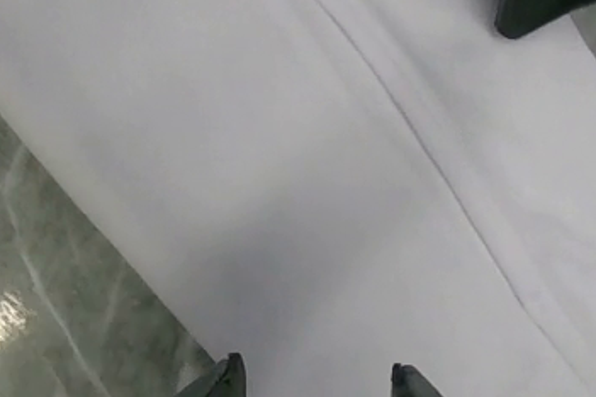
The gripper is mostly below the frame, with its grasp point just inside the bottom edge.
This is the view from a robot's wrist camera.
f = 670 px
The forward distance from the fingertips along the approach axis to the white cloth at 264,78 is 149 millimeters.
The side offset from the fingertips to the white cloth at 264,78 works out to 27 millimeters left.
